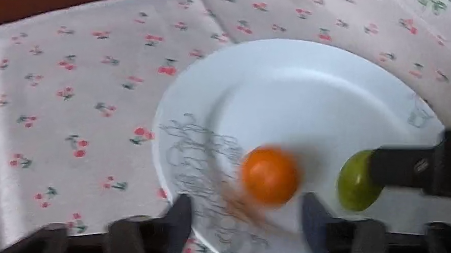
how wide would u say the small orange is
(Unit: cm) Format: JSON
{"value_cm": 3.1}

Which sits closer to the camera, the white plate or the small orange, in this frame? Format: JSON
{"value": "small orange"}

